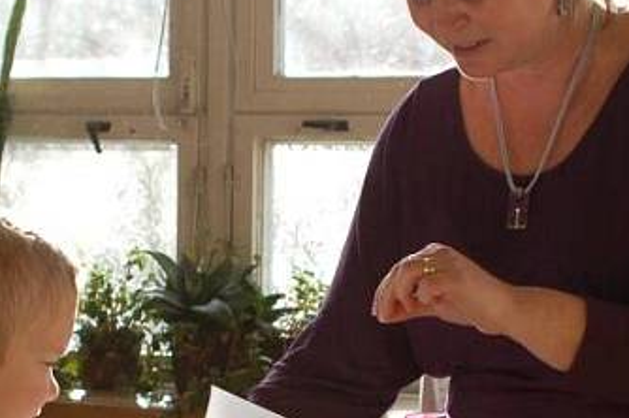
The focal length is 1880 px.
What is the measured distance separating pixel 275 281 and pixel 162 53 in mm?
692

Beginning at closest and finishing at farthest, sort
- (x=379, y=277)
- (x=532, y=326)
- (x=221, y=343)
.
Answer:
(x=532, y=326) < (x=379, y=277) < (x=221, y=343)

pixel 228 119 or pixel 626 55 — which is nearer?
pixel 626 55

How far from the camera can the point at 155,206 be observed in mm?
5111

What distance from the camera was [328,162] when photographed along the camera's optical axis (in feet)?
16.2

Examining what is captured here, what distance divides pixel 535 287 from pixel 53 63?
3.62 m

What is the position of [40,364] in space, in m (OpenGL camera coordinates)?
(-0.22, -0.13, -1.53)

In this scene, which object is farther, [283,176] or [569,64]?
[283,176]

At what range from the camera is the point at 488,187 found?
1.86m

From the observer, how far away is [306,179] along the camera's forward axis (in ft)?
16.3

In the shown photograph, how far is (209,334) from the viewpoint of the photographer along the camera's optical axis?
15.1 feet

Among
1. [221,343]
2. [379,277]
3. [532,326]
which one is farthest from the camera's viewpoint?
[221,343]

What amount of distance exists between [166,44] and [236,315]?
89 cm

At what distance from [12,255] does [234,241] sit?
136 inches

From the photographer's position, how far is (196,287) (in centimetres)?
466

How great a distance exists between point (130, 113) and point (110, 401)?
84cm

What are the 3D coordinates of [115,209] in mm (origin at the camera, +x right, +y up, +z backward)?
(-547, -2, -5156)

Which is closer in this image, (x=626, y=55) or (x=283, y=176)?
(x=626, y=55)

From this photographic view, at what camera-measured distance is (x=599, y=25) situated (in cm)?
185

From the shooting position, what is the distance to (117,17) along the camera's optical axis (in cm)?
514

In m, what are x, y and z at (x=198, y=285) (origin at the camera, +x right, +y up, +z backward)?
(-0.29, -0.19, -4.67)

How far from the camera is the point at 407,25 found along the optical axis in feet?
15.9

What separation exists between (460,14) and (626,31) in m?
0.17
